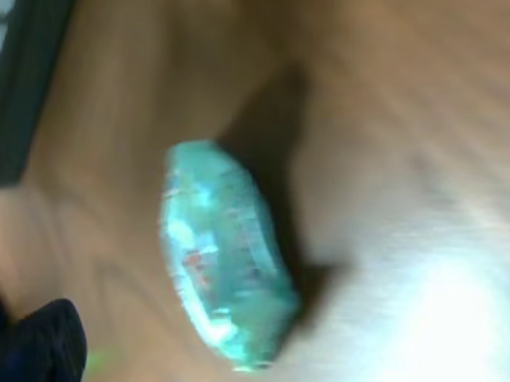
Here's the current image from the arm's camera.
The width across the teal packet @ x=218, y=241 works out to 0.052 m.
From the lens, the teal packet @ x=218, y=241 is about 0.238 m away.
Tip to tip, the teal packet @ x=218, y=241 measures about 0.111 m.
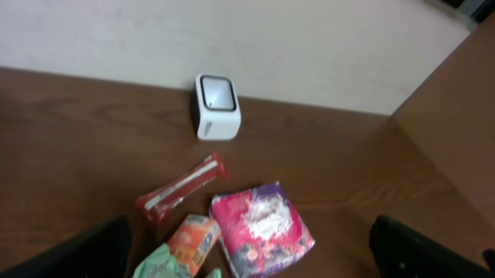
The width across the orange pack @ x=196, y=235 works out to 0.051 m.
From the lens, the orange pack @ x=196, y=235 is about 0.333 m away.
